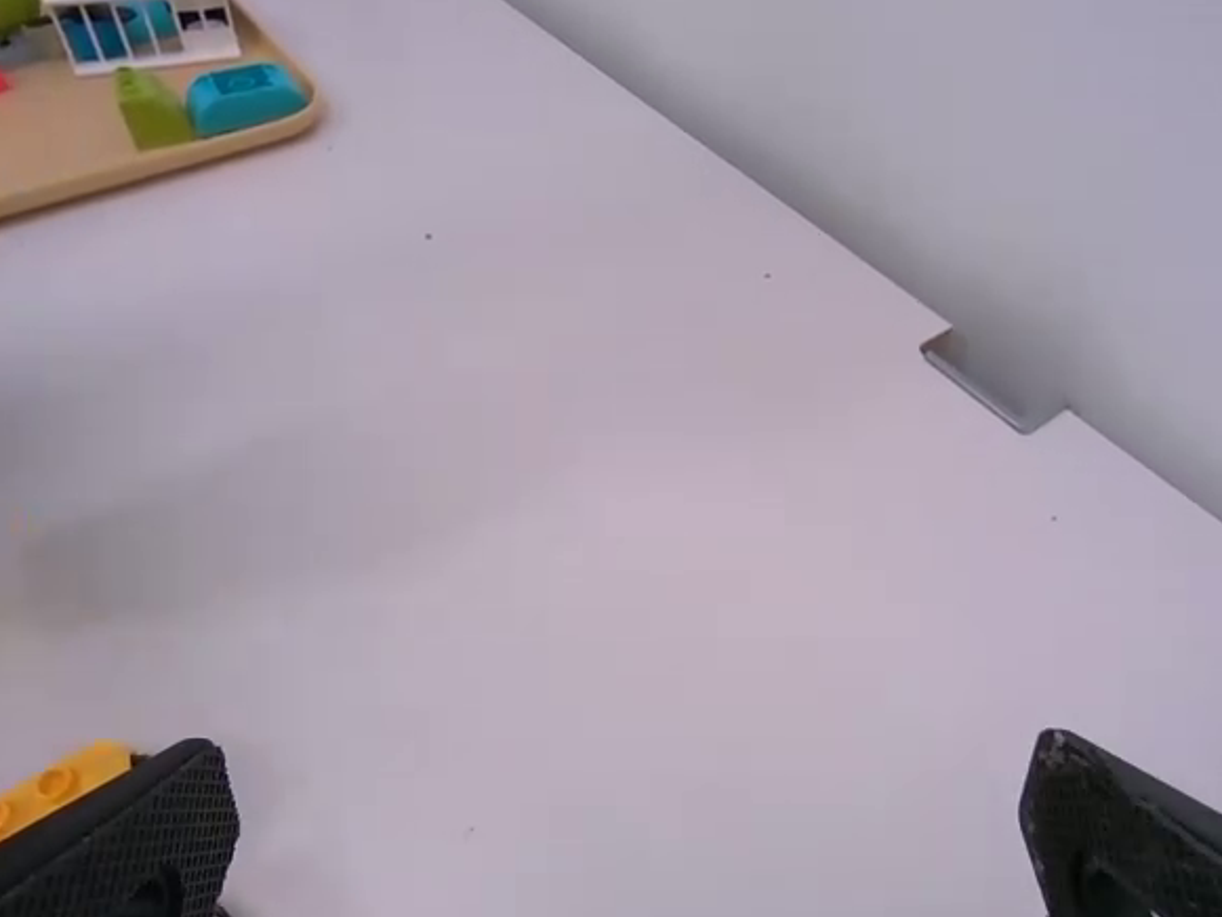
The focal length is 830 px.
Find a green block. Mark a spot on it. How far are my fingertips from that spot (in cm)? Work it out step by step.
Where the fingertips would meet: at (624, 781), depth ≈ 9.5 cm
Green block: at (150, 110), depth ≈ 44.3 cm
Ahead = object depth - fingertip depth = 44.3 - 9.5 = 34.8 cm
Right of the fingertips ≈ -25.5 cm
Down from the fingertips ≈ -23.5 cm
Distance = √(ahead² + right² + down²) = √(34.8² + (-25.5)² + (-23.5)²) = 49.1 cm
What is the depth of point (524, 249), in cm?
42.3
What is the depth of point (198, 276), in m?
0.40
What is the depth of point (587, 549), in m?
0.31
